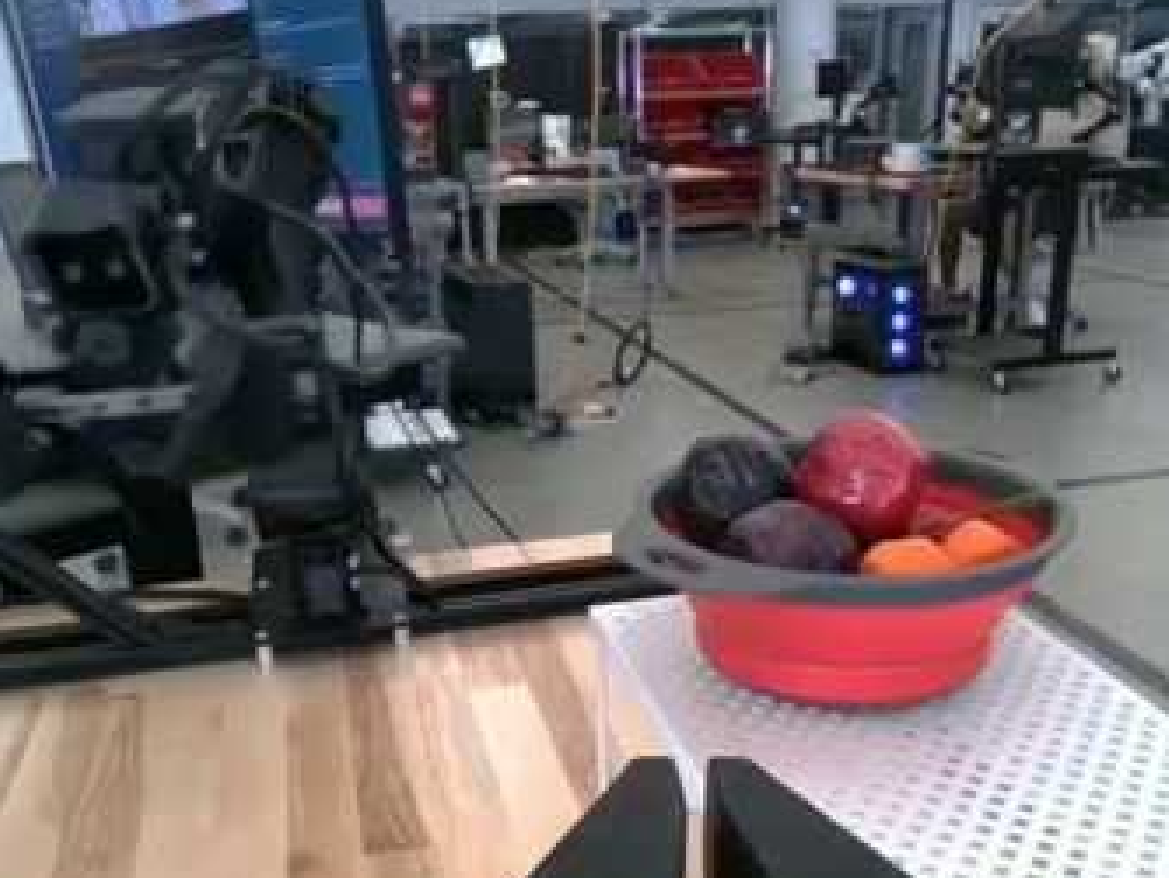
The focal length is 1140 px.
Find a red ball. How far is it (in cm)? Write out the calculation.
Position in the image: (859, 477)
Edge pixels: (815, 436), (914, 508)
Span in the image = sqrt((914 - 815)^2 + (508 - 436)^2) = 122 px
Real span: about 5.6 cm
Distance from the camera = focal length * real span / span in the image = 1140 * 5.6 / 122 = 52.3 cm
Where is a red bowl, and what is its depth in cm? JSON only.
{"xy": [820, 638], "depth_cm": 47.9}
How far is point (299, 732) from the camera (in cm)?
79.0
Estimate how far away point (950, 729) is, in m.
0.498
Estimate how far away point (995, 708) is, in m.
0.512
